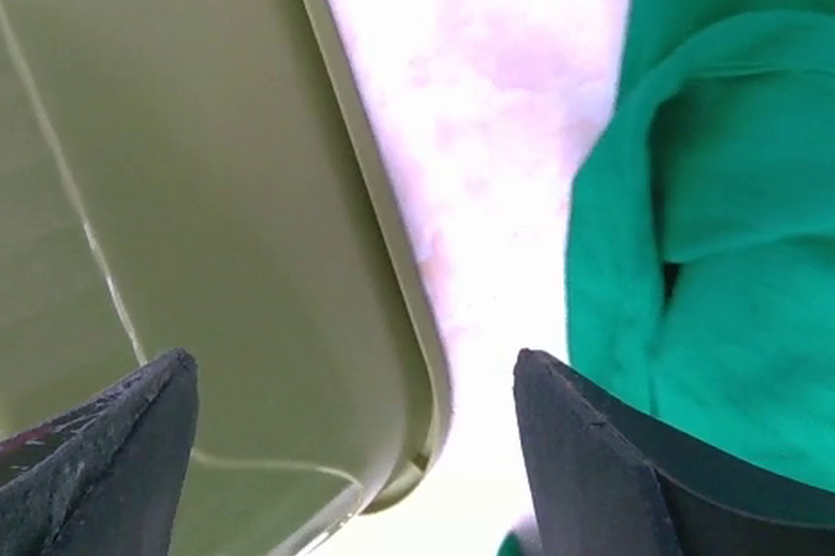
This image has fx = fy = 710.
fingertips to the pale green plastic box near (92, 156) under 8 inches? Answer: yes
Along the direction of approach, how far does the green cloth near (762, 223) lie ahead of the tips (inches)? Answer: 1.0 inches
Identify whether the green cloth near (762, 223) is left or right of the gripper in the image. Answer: right
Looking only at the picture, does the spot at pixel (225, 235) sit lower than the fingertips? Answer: no
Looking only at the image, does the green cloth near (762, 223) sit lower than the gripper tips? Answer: no
